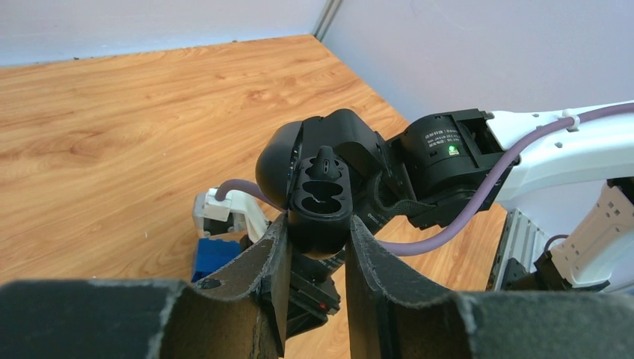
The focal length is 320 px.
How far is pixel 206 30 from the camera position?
24.87 inches

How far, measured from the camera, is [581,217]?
30.03 inches

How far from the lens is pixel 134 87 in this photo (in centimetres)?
49.1

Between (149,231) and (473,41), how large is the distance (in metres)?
0.766

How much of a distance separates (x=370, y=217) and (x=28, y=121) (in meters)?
0.420

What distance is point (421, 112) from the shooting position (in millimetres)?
876

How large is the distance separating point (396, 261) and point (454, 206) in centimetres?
16.4

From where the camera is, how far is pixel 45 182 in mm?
350

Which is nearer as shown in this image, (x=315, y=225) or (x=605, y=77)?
(x=315, y=225)

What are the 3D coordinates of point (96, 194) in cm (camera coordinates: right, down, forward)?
(-26.0, 1.4, 36.8)

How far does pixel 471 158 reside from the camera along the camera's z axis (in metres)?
0.238

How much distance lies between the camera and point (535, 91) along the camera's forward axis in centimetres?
71.3

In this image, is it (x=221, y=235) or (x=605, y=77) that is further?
(x=605, y=77)

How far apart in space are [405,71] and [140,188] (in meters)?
0.707

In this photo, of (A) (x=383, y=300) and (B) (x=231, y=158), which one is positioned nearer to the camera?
(A) (x=383, y=300)

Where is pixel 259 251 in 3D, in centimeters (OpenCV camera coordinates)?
(-1.9, 2.1, 9.9)

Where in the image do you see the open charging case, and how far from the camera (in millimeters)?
(321, 187), 130 millimeters

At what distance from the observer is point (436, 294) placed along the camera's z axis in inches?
2.64
